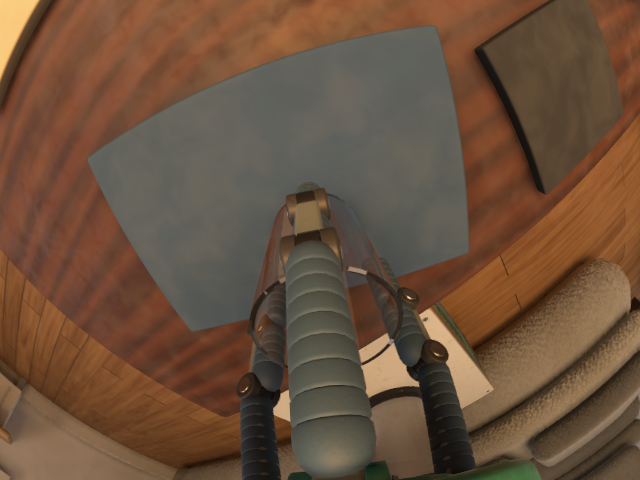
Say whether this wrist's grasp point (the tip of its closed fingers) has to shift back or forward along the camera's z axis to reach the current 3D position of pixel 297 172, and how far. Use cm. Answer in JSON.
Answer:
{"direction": "forward", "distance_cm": 4.5}

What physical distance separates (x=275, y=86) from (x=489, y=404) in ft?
3.870

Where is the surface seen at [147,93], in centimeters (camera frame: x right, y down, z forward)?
(-15.2, -12.9, 19.9)

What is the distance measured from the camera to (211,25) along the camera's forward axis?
0.179m

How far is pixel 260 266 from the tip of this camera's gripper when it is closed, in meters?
0.102

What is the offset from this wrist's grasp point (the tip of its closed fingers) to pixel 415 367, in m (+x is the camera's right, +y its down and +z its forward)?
(0.044, 0.047, -0.053)

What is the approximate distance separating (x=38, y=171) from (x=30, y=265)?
0.163m

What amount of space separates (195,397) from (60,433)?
2.373 metres

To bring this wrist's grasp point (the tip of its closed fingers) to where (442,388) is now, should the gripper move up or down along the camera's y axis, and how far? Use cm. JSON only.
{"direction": "down", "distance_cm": 4.9}

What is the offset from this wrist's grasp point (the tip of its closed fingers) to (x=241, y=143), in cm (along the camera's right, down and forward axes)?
(-6.2, -8.7, 3.1)

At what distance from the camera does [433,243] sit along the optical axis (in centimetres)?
26.2

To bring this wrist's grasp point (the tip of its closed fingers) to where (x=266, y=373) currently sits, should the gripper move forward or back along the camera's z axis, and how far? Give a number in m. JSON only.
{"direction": "back", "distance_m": 0.049}

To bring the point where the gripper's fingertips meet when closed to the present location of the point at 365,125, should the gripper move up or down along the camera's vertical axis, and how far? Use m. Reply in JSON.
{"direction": "up", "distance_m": 0.101}

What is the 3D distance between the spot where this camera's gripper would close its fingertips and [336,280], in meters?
0.104

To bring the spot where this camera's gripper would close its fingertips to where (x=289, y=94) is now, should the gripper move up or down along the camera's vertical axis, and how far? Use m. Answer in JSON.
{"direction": "up", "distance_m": 0.120}

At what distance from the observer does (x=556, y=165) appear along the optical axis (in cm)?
23.7

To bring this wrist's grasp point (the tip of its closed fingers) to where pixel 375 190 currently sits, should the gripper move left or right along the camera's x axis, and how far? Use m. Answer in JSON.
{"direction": "right", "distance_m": 0.044}

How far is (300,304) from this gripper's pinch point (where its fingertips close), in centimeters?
11.1

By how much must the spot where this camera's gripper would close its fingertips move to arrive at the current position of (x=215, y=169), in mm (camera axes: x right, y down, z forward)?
(-85, -69, 38)

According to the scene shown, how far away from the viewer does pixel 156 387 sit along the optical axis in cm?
109.7
